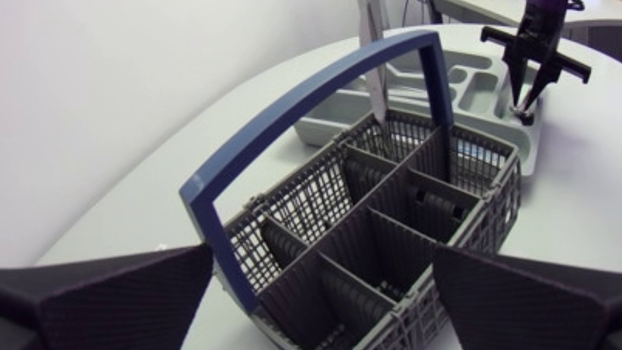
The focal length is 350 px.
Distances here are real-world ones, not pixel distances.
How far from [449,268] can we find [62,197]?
2.307 feet

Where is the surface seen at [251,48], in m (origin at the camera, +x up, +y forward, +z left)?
(0.330, 0.870, 0.158)

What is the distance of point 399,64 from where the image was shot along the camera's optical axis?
2.104 ft

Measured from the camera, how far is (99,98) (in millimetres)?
588

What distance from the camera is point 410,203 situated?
0.28 metres

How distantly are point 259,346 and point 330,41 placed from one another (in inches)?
40.79

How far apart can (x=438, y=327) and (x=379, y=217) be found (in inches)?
3.74

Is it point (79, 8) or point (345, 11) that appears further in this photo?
point (345, 11)

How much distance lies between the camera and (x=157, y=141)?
71.5 centimetres

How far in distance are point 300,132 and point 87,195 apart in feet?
1.50

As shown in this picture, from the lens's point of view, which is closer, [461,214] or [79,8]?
[461,214]

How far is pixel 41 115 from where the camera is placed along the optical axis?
49.5 centimetres

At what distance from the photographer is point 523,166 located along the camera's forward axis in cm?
33.6

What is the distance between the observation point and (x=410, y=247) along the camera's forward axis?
9.32 inches

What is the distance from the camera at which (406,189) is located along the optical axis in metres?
0.28

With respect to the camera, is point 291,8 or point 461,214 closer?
point 461,214

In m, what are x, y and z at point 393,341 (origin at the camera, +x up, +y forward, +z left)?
(-0.097, 0.184, -0.047)
